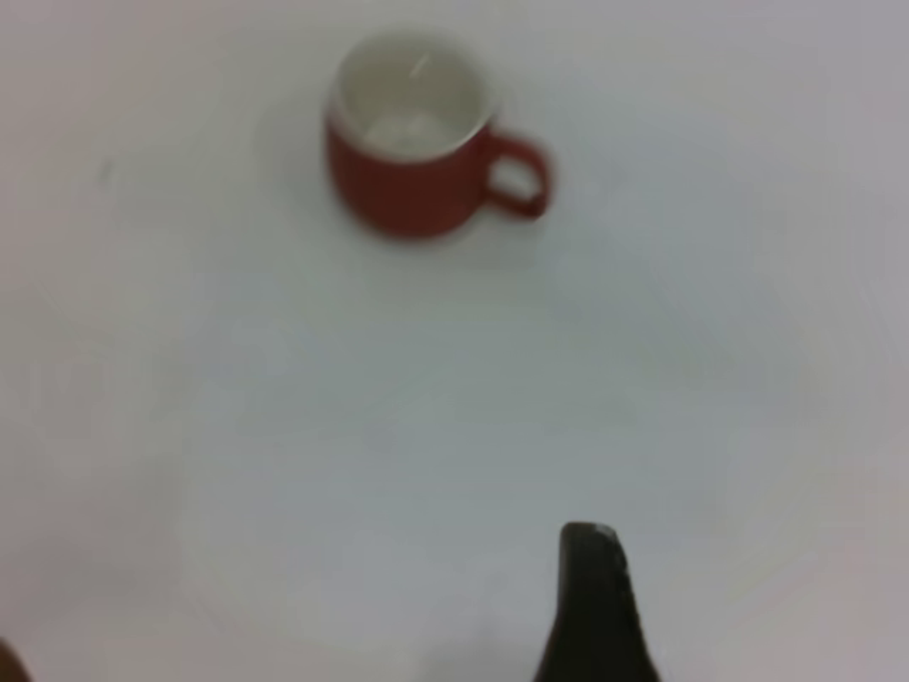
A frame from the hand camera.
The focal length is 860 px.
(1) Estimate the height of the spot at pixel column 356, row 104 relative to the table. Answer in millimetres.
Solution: approx. 54 mm
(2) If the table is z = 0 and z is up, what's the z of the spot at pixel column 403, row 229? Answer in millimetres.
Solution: approx. 19 mm
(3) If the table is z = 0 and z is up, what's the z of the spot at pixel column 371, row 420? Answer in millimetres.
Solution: approx. 0 mm
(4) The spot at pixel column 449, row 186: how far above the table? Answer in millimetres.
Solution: approx. 56 mm
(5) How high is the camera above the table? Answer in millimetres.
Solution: approx. 441 mm
